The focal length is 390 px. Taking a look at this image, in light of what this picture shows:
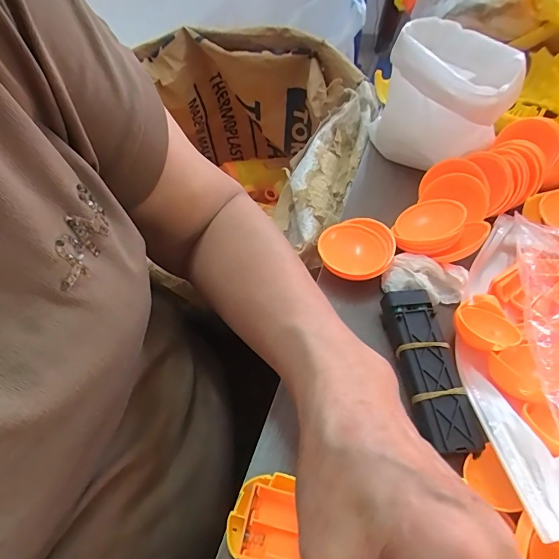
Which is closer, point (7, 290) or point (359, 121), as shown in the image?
point (7, 290)

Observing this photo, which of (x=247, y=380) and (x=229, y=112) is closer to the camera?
(x=247, y=380)

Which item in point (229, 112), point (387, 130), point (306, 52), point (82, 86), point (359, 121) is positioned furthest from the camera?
point (229, 112)

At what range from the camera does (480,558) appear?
105mm

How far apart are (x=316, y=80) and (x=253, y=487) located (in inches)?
19.18

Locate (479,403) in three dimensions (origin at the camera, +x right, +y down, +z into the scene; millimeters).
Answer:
(122, 75, 238)

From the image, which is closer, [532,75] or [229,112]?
[532,75]

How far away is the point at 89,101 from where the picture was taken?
19.1 centimetres

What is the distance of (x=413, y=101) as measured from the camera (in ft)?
1.20

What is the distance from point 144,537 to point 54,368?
127 mm

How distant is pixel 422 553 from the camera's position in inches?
4.28

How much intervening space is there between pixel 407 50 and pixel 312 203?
6.35 inches

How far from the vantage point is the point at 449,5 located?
0.54m

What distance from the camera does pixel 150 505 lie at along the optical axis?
22.7 cm

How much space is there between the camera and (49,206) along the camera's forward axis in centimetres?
16.5

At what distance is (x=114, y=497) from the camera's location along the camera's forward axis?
0.692ft

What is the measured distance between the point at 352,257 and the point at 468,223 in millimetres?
107

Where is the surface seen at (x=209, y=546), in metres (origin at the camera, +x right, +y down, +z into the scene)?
(-0.045, 0.173, 0.252)

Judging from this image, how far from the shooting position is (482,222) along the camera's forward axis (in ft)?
1.04

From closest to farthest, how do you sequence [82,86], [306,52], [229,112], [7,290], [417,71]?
[7,290] → [82,86] → [417,71] → [306,52] → [229,112]

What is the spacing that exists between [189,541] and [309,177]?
12.51 inches

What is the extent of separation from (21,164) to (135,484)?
17.7 cm

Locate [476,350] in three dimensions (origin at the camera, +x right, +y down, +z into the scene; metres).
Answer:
(0.136, 0.049, 0.270)
